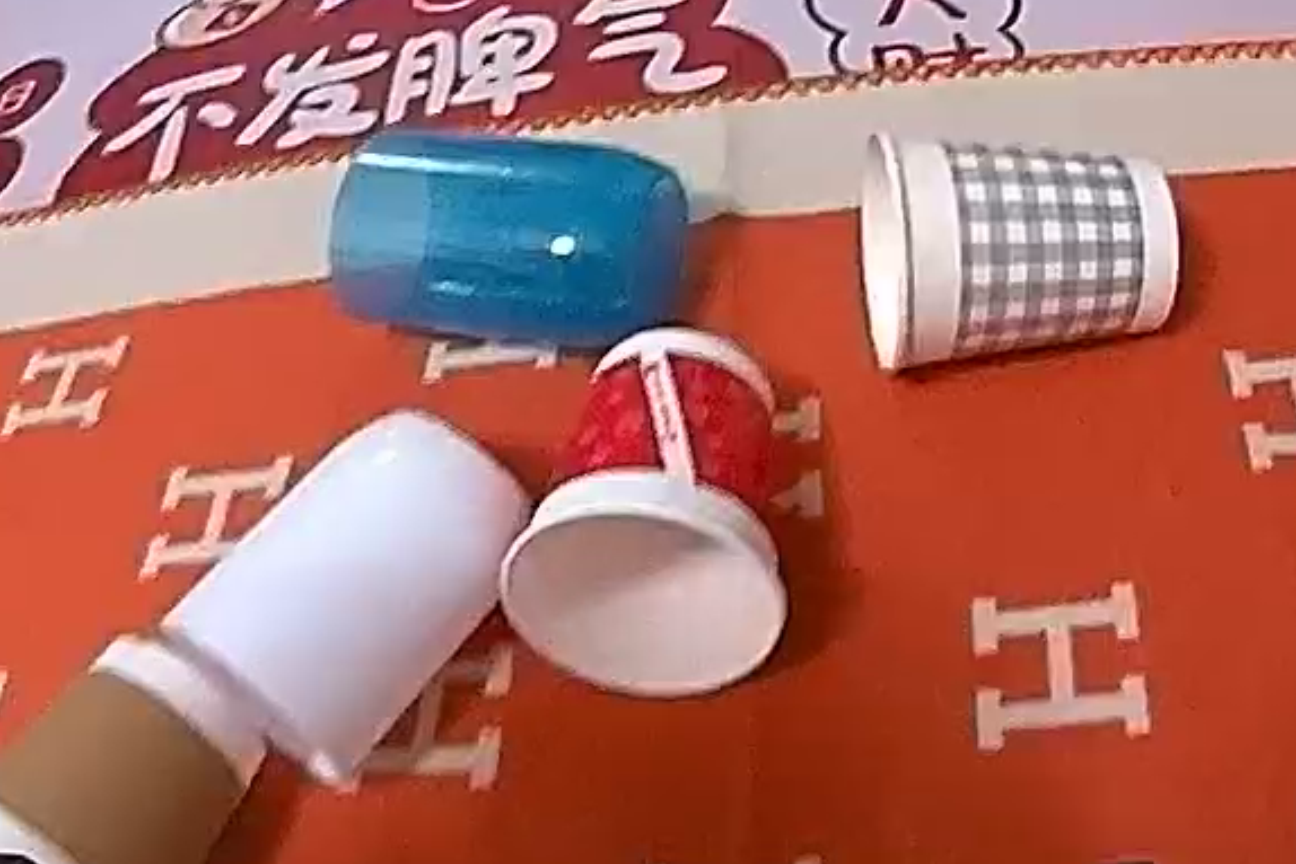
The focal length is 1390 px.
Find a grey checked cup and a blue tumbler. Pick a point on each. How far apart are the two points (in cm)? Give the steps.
Grey checked cup: at (1014, 249), depth: about 37.9 cm
Blue tumbler: at (506, 237), depth: about 43.8 cm
Difference in the image plane: about 14.8 cm
Depth difference = 43.8 - 37.9 = 5.9 cm
Straight-line distance = sqrt(difference in the image plane^2 + depth difference^2) = sqrt(14.8^2 + 5.9^2) = 15.9 cm
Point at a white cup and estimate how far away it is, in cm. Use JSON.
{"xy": [360, 592], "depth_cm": 36.7}
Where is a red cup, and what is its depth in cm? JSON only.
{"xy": [658, 513], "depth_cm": 33.3}
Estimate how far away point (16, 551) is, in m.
0.477
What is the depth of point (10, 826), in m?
0.324
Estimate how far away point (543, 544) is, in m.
0.353
